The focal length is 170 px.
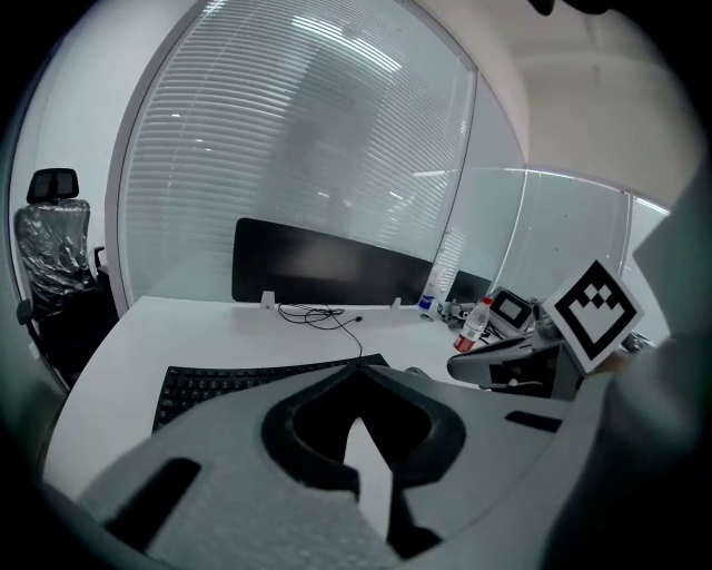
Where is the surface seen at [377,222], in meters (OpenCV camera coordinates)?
(0.078, -0.226, 0.589)

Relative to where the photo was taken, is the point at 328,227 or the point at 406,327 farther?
the point at 406,327

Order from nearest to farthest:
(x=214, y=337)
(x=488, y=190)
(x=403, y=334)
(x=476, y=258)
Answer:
1. (x=214, y=337)
2. (x=403, y=334)
3. (x=488, y=190)
4. (x=476, y=258)

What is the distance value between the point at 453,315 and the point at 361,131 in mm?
833

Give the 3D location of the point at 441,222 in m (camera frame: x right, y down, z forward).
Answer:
(0.418, -0.306, 0.752)

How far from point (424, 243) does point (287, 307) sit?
647 millimetres

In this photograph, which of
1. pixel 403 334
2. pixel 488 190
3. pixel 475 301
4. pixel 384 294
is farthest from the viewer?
pixel 475 301

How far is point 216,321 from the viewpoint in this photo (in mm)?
347

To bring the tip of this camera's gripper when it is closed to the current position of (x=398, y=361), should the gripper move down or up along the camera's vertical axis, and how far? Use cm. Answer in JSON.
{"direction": "down", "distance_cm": 15.8}

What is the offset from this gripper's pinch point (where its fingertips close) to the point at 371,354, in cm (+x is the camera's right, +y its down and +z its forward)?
(3.1, 13.4, 31.4)

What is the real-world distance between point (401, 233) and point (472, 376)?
60.9 cm

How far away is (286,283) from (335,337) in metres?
0.215

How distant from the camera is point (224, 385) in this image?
0.200 meters

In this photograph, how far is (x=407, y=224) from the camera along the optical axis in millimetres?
658

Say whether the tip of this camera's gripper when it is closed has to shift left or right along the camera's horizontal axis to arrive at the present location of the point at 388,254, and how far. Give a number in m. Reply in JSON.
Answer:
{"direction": "right", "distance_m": 0.115}

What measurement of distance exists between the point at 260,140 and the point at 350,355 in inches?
24.11

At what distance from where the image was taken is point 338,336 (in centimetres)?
45.9

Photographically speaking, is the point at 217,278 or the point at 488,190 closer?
the point at 217,278

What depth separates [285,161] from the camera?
381 millimetres

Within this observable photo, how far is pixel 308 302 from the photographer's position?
0.543 metres

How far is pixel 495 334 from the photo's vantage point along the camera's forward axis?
2.601ft

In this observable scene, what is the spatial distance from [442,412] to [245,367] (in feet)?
1.145

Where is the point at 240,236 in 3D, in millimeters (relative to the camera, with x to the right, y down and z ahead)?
(-292, -120, 367)

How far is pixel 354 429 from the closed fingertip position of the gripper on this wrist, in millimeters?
217

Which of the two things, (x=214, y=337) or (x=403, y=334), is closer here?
(x=214, y=337)

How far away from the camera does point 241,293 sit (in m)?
0.424

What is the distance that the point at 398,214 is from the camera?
2.032 feet
